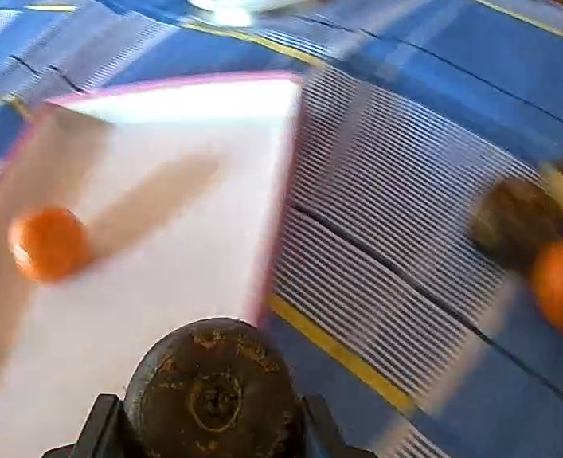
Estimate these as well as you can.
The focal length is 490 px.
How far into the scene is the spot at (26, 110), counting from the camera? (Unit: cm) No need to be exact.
36 cm

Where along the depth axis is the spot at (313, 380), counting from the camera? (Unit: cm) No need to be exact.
20 cm

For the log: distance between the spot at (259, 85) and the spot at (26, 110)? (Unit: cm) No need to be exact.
22 cm

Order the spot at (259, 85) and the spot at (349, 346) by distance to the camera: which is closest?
The spot at (349, 346)

